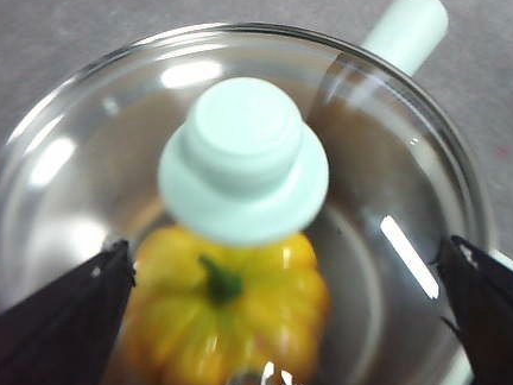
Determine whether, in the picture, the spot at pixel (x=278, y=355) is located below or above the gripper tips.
below
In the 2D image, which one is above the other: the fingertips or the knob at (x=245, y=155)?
the knob at (x=245, y=155)
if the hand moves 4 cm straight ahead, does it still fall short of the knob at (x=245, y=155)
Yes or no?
no
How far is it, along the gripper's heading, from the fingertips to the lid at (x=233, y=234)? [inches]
1.0 in
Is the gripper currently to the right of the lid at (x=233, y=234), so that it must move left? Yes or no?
yes
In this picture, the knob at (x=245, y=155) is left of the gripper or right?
left
